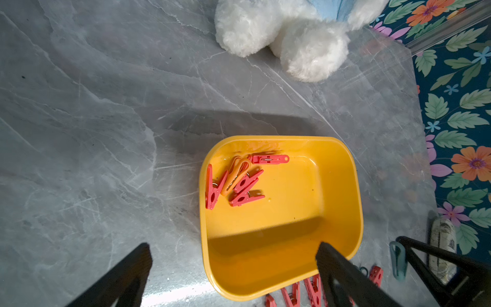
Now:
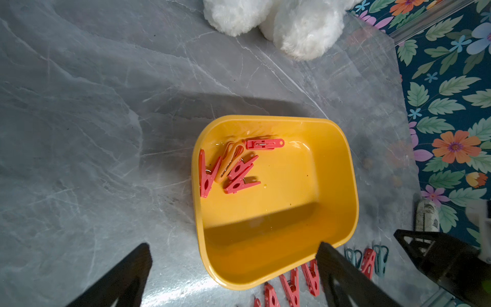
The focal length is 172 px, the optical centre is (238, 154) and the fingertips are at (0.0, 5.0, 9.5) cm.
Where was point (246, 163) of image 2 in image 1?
[251, 177]
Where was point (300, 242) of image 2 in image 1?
[303, 256]
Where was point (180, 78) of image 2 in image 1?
[192, 96]
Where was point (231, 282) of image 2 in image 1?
[231, 293]
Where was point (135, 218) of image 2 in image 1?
[147, 226]
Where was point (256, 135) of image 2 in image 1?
[262, 150]
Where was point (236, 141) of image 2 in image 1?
[242, 156]
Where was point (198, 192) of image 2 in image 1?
[204, 204]
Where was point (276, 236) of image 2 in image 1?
[278, 249]
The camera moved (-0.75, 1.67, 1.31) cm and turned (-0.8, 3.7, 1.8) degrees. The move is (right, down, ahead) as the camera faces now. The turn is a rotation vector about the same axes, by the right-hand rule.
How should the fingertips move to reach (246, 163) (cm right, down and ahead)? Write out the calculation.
In image 1: (251, 177)
Lens distortion: small
Corrected for the turn = (251, 177) rotated by (0.8, -3.7, -1.8) degrees = (241, 174)
Parallax in y = 174 - 163 = 11 px
Pixels from centre = 174 - 154 = 20 px
Depth = (focal length * move down - pixels from centre * move ahead) / parallax = (172 * 1.67 - 20 * 1.31) / 11 = (287.24 - 26.2) / 11 = 261.04 / 11 = 23.7 cm
Right of the camera = (x - centre x) * depth / focal length = (246 - 238) * 23.7 / 172 = 1.1 cm
Down from the camera = (y - centre y) * depth / focal length = (163 - 154) * 23.7 / 172 = 1.2 cm
From the fingertips = (right, down, depth) - fingertips = (1.1, 1.2, 23.7) - (0.0, 5.0, 9.5) = (1.1, -3.8, 14.2) cm
If I closed now, would that point be between the fingertips? no
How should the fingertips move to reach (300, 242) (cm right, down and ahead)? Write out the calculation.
In image 1: (303, 256)
Lens distortion: small
Corrected for the turn = (303, 256) rotated by (0.8, -3.7, -1.8) degrees = (293, 249)
Parallax in x = 293 - 300 = -7 px, too small to triangulate
Depth by eye ≈ 22.8 cm
Right of the camera ≈ 8.4 cm
Down from the camera ≈ 11.0 cm
From the fingertips = (right, down, depth) - fingertips = (8.4, 11.0, 22.8) - (0.0, 5.0, 9.5) = (8.4, 6.0, 13.3) cm
If I closed now, would that point be between the fingertips? no
